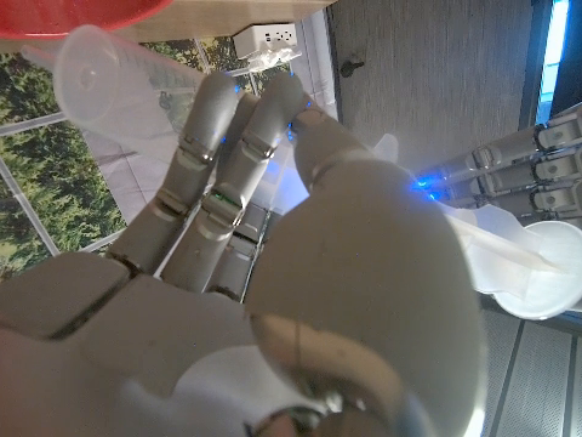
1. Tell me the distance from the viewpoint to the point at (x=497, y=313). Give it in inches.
71 in
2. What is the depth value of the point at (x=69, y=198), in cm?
41 cm
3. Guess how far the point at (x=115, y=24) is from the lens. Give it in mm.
227 mm
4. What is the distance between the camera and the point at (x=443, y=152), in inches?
64 in
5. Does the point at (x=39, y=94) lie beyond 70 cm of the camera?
no
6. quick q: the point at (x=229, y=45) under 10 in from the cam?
no
